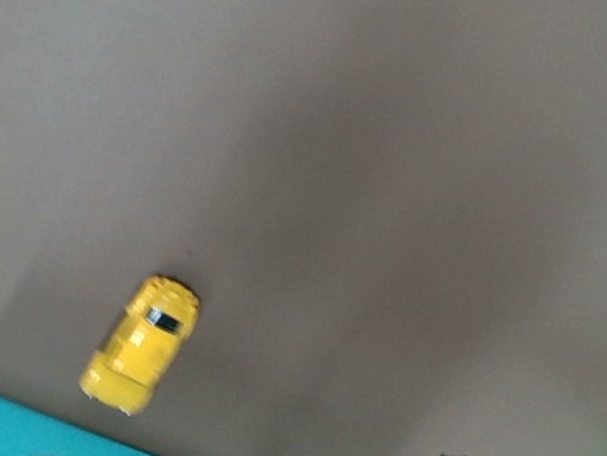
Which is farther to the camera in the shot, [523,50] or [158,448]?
[158,448]

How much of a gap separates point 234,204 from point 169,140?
65 mm

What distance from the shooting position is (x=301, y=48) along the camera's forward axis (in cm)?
44.0

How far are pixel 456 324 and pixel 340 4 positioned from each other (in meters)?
0.266

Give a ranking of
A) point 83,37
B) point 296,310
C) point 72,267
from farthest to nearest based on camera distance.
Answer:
point 296,310 > point 72,267 > point 83,37

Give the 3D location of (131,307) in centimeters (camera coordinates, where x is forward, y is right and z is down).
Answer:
(45.5, -12.2, 5.7)

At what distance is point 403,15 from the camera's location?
447 millimetres

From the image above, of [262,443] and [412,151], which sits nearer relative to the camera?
[412,151]

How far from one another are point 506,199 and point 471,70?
10.5 cm

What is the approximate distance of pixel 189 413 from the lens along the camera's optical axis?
19.83 inches

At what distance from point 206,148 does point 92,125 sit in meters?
0.078

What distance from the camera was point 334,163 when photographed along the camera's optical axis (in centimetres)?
46.8

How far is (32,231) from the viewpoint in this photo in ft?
1.444

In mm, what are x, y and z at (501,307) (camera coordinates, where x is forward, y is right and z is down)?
(530, 162, 65)

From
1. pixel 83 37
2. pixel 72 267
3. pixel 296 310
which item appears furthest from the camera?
pixel 296 310

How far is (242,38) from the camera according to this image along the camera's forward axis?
0.431m

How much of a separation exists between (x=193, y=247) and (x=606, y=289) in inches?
13.62

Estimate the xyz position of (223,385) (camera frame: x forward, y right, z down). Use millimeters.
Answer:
(502, -63, 123)

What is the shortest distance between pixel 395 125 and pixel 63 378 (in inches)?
12.18

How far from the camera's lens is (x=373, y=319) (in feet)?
1.674

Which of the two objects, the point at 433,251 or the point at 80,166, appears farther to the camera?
the point at 433,251

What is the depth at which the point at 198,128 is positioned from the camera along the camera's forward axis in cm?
44.2

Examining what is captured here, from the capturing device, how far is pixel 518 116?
19.11 inches
